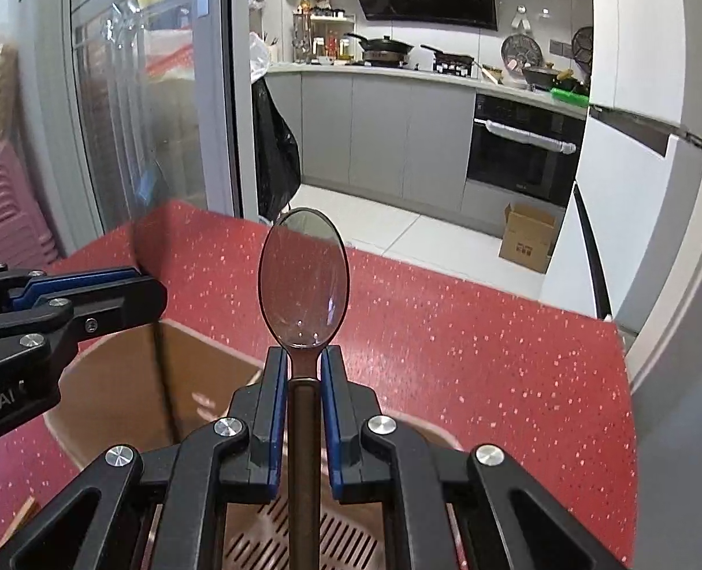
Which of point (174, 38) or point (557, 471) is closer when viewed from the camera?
point (557, 471)

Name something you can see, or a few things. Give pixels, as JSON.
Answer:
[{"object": "pale slotted drainer tray", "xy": [340, 551]}, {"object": "brown divided holder", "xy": [149, 383]}]

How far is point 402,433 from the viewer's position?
7.4cm

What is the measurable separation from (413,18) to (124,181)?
1.987 meters

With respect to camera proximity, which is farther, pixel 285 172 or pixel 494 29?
pixel 494 29

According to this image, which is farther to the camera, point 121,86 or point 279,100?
point 279,100

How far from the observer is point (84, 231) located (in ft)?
3.128

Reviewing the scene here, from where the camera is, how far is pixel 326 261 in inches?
4.37

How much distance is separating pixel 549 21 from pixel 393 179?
1450 millimetres

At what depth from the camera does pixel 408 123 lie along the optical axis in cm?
174.4

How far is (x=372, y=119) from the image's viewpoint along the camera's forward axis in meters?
1.827

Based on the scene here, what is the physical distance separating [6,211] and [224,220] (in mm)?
1152

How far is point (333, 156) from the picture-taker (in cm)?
206.2

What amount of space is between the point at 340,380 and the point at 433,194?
1902 mm

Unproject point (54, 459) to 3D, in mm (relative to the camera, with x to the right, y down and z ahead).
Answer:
(-225, 145, 181)

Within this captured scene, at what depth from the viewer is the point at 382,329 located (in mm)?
356

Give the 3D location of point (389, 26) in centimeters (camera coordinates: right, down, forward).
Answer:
(30.7, -164.0, 183.1)

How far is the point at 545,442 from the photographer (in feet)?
0.809
